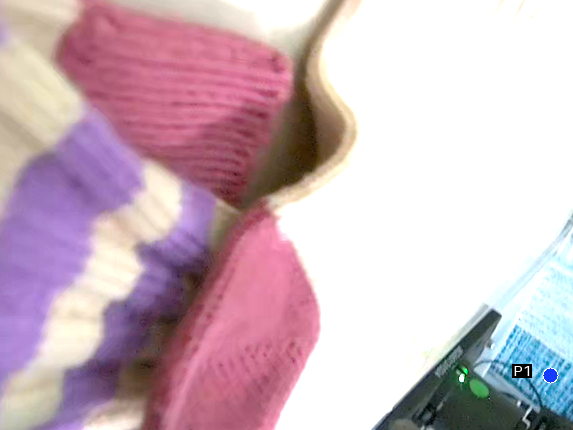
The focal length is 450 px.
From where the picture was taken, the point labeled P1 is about 0.71 m away.
